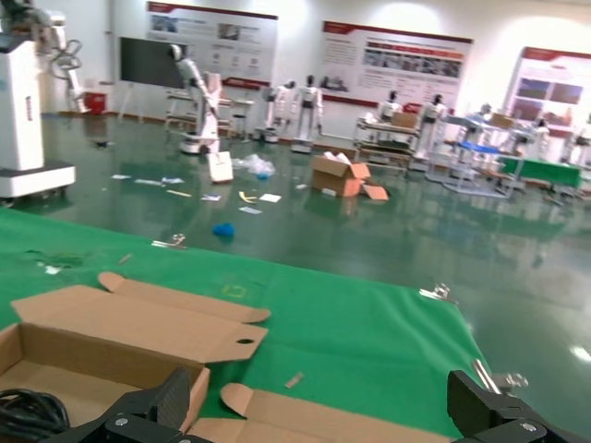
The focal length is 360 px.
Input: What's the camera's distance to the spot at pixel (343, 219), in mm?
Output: About 3616 millimetres.
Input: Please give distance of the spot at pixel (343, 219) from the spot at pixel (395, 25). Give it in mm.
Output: About 3852 millimetres.
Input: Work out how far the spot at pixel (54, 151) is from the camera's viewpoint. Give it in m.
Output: About 4.281 metres.
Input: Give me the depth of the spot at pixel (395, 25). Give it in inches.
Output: About 222.6 inches.
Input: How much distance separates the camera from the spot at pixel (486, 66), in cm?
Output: About 560.9 centimetres.
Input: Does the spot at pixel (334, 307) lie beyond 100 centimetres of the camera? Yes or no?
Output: No.
